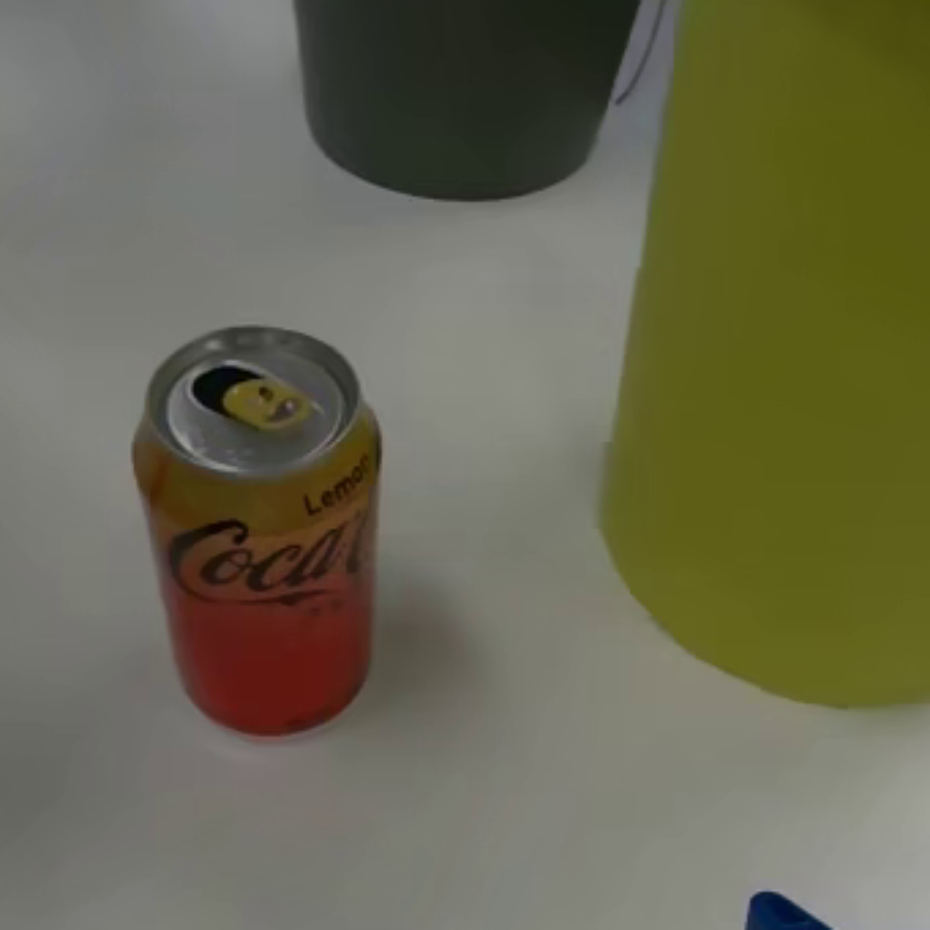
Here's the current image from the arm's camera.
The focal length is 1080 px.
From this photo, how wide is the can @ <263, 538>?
about 2.4 inches
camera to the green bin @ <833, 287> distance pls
about 9.9 inches
